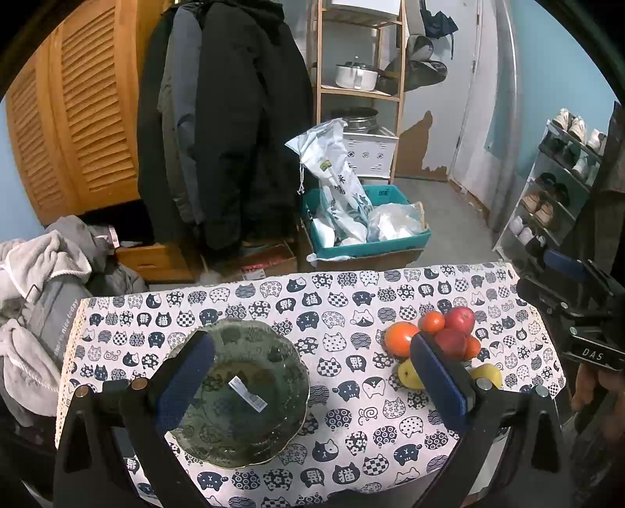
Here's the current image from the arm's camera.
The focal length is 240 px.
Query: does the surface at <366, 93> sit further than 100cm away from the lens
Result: Nope.
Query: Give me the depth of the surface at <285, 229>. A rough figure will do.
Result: Approximately 79cm.
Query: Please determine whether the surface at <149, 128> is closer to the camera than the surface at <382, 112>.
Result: Yep.
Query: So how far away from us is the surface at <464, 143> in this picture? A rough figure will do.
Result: Approximately 146cm.
